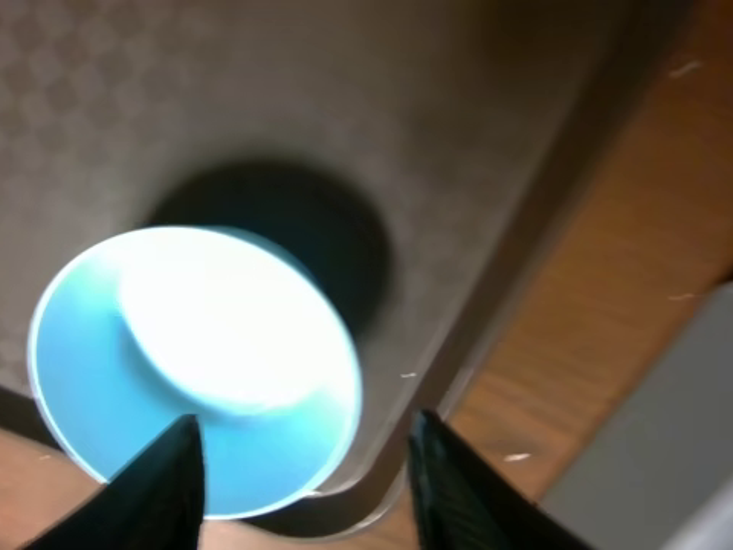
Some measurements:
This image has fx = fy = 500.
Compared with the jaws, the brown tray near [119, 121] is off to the left.
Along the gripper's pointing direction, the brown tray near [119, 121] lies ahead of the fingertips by 0.13 m.
